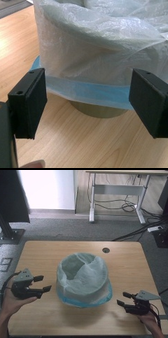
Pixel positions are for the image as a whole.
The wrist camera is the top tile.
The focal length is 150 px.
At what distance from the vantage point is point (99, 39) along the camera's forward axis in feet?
0.49

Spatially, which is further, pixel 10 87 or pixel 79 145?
pixel 10 87

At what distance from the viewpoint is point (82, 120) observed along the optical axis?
293mm

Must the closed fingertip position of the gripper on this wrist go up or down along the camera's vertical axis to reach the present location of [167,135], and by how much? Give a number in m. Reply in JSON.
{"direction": "down", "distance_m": 0.033}

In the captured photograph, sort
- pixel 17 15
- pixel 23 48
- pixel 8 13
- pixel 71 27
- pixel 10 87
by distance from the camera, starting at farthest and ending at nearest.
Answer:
pixel 8 13 → pixel 17 15 → pixel 23 48 → pixel 10 87 → pixel 71 27

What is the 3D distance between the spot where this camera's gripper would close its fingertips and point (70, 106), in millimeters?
210

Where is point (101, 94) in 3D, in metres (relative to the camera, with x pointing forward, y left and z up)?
(0.195, -0.023, -0.013)

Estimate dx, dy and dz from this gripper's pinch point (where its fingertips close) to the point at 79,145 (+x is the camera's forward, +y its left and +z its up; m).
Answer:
(0.158, 0.010, -0.112)

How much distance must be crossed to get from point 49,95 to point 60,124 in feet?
0.23

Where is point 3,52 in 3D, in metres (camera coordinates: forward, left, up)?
(0.387, 0.211, 0.081)

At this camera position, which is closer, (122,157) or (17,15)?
(122,157)

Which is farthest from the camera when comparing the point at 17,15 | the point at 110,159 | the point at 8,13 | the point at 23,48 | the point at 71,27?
the point at 8,13

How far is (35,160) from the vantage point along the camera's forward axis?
246 millimetres

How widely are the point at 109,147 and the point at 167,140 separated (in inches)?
4.34

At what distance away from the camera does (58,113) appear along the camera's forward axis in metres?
0.30

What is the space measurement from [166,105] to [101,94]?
0.392 feet

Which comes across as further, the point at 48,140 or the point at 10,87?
the point at 10,87

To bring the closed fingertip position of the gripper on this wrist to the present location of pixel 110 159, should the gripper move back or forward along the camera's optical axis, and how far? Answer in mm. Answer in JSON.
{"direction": "forward", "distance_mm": 147}

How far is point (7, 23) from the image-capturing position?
467 millimetres

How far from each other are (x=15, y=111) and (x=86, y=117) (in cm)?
23.0

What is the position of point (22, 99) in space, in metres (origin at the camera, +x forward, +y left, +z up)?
(0.075, 0.031, -0.008)

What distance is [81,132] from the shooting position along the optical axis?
0.28 meters

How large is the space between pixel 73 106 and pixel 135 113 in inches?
4.99

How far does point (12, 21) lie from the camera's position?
0.48 meters

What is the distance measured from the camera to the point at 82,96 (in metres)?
0.20

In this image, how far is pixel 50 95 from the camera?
32.1 cm

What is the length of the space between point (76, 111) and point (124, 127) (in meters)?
0.10
